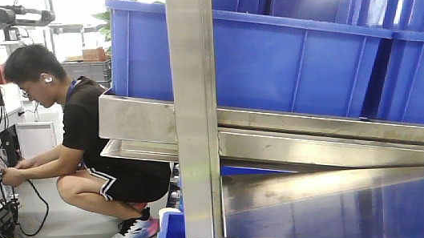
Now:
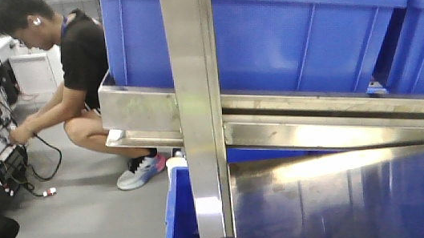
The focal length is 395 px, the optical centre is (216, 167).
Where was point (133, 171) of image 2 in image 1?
[123, 234]
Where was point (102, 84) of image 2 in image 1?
[104, 94]
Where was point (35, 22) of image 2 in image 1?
[47, 79]
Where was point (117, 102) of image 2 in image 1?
[116, 109]
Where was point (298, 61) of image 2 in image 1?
[292, 87]
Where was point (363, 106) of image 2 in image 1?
[355, 129]
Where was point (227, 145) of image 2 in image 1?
[221, 157]
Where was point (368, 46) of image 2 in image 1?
[357, 74]
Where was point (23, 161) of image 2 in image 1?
[13, 218]
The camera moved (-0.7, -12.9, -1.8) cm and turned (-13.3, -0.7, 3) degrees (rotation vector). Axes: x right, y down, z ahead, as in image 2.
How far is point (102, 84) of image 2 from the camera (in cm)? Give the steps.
Match in image 1: (104, 94)
Lens distortion: small
Corrected for the turn = (104, 94) rotated by (13.3, 0.7, -3) degrees = (95, 0)
Disparity in y = 0 - 84 = -84 px
Pixels from centre = 0 - 167 = -167 px
Depth = (focal length * move down - pixels from centre * move ahead) / disparity = (395 * (-12.9) - (-167) * (-1.8)) / (-84) = (-5095.5 - 300.6) / (-84) = -5396.1 / (-84) = 64.2 cm
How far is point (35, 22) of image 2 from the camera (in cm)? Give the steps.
Match in image 1: (47, 79)
Lens distortion: small
Corrected for the turn = (47, 79) rotated by (13.3, 0.7, -3) degrees = (32, -14)
Disparity in y = -14 - 22 = -36 px
Pixels from centre = -14 - 167 = -181 px
Depth = (focal length * move down - pixels from centre * move ahead) / disparity = (395 * (-12.9) - (-181) * (-1.8)) / (-36) = (-5095.5 - 325.8) / (-36) = -5421.3 / (-36) = 150.6 cm
